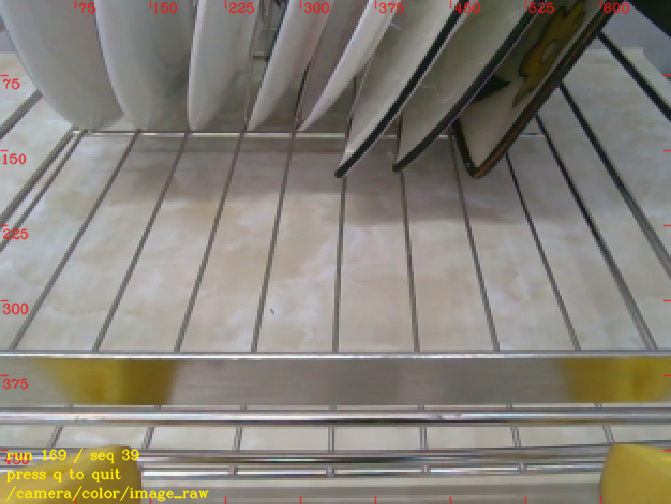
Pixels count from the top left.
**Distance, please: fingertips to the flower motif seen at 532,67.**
18.6 centimetres.

